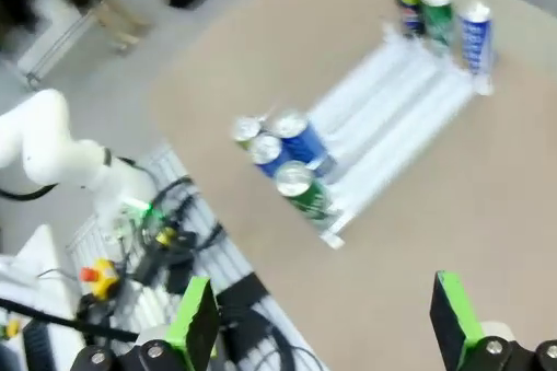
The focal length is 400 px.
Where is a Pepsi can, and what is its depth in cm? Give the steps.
Pixel: (268, 153)
Endpoints: (256, 164), (280, 140)
Size in pixels = √((280 - 256)² + (164 - 140)²) = 34 px
Real size ≈ 4.8 cm
Distance from the camera = focal length · real size / size in pixels = 400 · 4.8 / 34 = 56.5 cm
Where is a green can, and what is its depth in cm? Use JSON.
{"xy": [438, 11], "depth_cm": 61.9}
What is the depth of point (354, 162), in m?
0.663
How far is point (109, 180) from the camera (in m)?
0.851
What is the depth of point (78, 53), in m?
3.412
